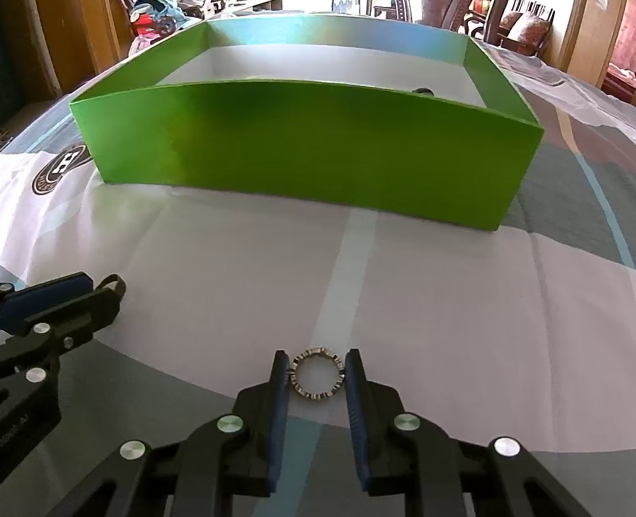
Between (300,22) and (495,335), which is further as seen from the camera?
(300,22)

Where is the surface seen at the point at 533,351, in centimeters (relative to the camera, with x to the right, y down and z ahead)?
(10.5, 4.4, 13.1)

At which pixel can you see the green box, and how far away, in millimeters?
[308, 153], 165 millimeters

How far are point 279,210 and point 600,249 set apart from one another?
22.6cm

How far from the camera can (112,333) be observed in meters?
0.14

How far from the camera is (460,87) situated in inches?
10.48

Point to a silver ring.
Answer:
(316, 374)

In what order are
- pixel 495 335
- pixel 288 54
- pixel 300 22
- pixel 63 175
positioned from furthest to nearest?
pixel 288 54 → pixel 300 22 → pixel 63 175 → pixel 495 335

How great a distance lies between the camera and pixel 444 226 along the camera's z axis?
181 millimetres

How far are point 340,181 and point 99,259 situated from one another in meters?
0.15

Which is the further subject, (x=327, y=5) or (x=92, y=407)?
(x=327, y=5)

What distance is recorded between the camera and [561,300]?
14.9 centimetres

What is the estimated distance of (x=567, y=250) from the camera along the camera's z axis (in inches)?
6.77

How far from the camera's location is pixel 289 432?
114mm

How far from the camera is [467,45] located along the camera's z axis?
249mm

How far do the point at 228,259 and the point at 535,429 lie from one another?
170 mm

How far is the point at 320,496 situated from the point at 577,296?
0.17 metres

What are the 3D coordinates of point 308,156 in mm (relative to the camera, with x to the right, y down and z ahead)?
(-5, -53, 166)

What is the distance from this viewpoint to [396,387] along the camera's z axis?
124 mm
